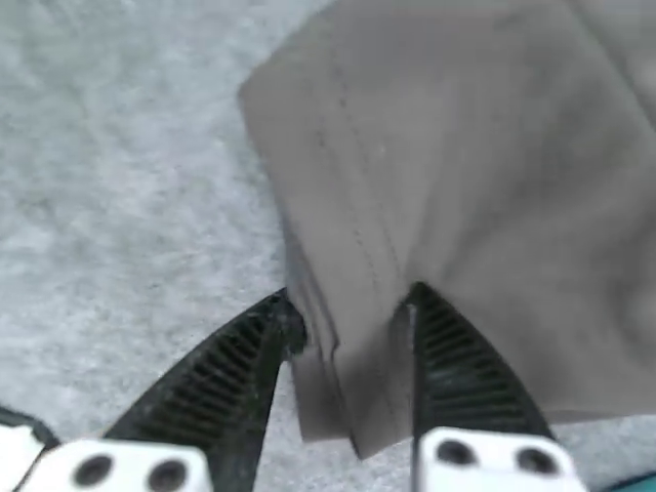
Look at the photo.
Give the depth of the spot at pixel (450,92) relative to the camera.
Somewhere near 4.0 in.

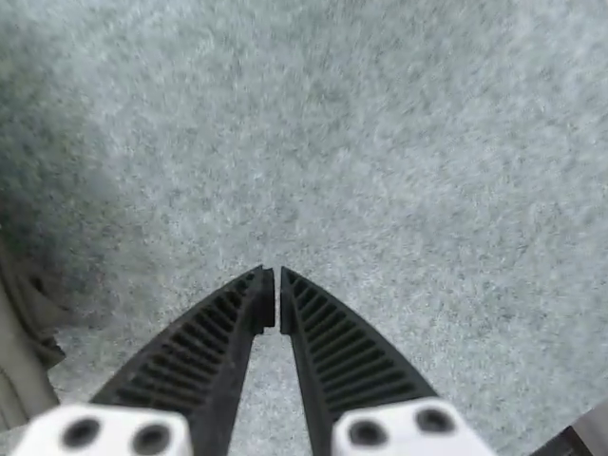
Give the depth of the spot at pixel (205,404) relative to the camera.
Somewhere near 3.2 in.

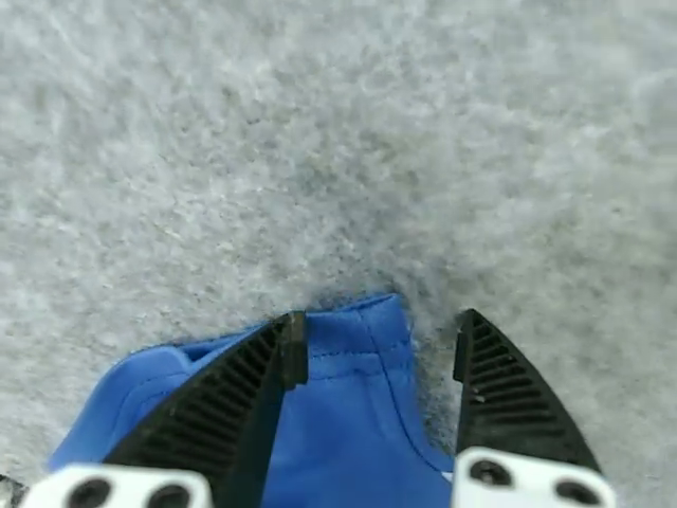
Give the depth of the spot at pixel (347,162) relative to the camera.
Somewhere near 4.0 in.

